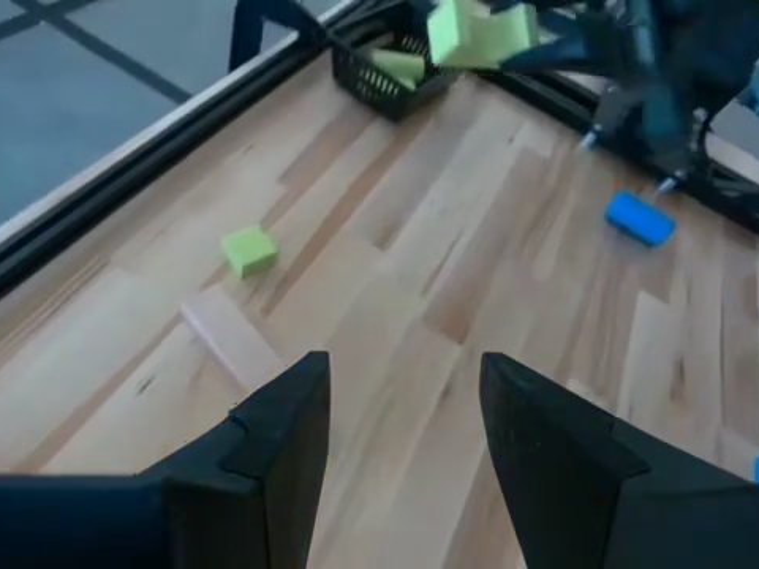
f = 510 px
Q: What's the grasp width for the small green cube located at (249, 247)?
A: 34 millimeters.
